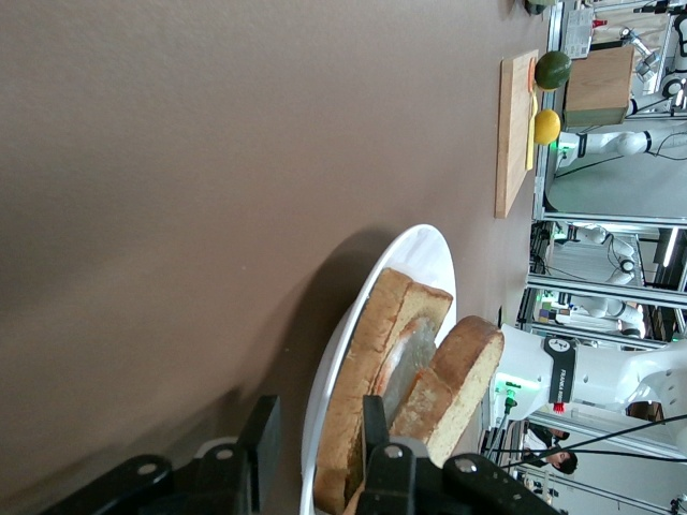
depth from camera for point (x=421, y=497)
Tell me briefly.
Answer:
The camera depth at point (x=421, y=497) is 10.5 cm.
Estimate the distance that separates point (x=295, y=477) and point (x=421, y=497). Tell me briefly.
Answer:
The estimated distance from point (x=421, y=497) to point (x=295, y=477) is 12.3 cm.
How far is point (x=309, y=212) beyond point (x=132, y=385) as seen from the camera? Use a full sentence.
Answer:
Point (x=309, y=212) is more remote from the camera than point (x=132, y=385) by 7.3 cm.
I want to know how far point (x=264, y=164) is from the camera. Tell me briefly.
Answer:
Point (x=264, y=164) is at a depth of 16.0 cm.
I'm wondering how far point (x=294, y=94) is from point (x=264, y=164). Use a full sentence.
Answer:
Measured in 3D, the distance from point (x=264, y=164) to point (x=294, y=94) is 3.5 cm.
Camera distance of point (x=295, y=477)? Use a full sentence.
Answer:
The distance from the camera to point (x=295, y=477) comes out to 20.8 cm.
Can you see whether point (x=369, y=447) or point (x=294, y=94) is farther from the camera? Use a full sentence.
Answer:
Of the two, point (x=369, y=447) and point (x=294, y=94), the farther is point (x=294, y=94).
